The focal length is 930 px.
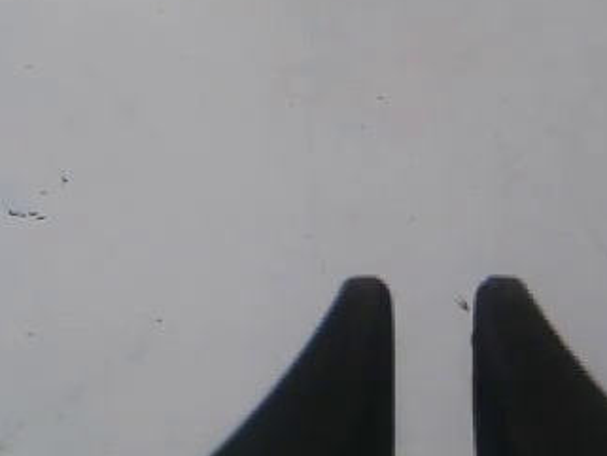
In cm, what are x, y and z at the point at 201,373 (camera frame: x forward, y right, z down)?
(26.5, -2.7, 3.8)

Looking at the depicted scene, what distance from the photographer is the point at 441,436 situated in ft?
0.788

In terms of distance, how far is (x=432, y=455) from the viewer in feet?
0.779

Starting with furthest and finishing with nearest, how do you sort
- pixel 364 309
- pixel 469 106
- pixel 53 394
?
pixel 469 106, pixel 53 394, pixel 364 309

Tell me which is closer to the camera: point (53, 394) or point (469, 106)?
point (53, 394)

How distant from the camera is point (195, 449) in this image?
25.1 cm

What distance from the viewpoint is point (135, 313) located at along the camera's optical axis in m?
0.282

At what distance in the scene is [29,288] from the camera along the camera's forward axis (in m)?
0.296

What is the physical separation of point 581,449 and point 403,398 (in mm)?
172

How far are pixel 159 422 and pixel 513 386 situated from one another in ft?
0.594

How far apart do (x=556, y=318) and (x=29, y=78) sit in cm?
21.9

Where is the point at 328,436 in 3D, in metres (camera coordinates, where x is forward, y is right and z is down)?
(0.083, 0.002, 0.018)

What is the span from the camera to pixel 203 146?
321 mm

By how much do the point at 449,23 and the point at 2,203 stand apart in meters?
0.166

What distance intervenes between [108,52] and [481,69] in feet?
0.473

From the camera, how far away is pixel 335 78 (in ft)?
1.088

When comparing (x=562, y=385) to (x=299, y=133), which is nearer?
(x=562, y=385)

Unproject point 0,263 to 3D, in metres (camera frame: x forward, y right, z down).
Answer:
(0.304, -0.091, 0.010)

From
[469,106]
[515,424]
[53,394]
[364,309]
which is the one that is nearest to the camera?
[515,424]

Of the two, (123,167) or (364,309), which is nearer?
(364,309)

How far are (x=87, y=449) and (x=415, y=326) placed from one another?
0.089 meters

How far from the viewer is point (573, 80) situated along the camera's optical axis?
0.309m

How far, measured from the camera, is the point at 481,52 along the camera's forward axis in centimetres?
32.7
